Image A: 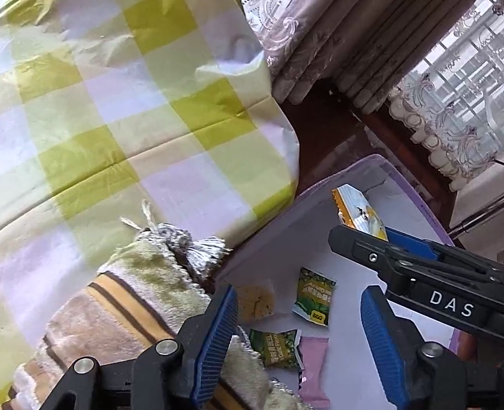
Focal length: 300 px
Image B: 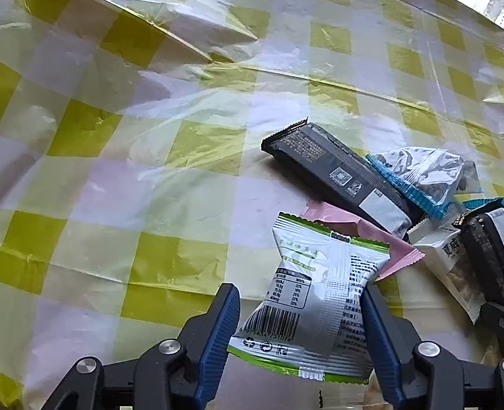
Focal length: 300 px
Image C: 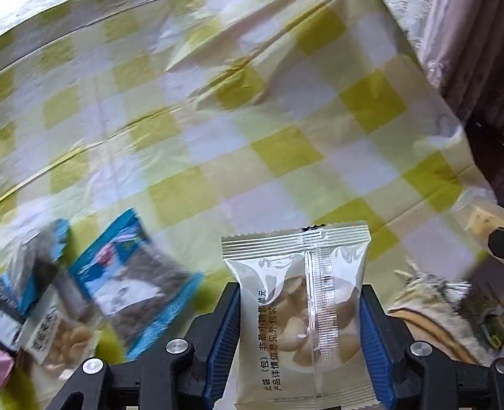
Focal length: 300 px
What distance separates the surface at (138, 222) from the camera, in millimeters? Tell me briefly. Maybe 230 mm.
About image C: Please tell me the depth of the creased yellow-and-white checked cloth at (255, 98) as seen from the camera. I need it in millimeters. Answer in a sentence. I'd say 323 mm.
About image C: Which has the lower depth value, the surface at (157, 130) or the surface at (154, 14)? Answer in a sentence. The surface at (157, 130) is the nearer one.
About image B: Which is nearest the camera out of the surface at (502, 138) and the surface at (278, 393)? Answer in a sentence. It's the surface at (278, 393).
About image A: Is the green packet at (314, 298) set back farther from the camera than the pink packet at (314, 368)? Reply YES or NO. YES.
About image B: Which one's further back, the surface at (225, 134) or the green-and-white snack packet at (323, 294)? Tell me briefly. Probably the surface at (225, 134).
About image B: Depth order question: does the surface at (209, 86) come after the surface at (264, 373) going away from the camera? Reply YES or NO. YES.
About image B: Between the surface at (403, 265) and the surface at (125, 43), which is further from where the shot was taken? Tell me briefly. Looks like the surface at (125, 43).
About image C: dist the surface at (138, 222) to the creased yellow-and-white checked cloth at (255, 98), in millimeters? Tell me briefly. roughly 189 mm
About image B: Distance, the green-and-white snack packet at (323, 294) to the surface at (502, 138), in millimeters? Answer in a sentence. They're about 420 mm apart.
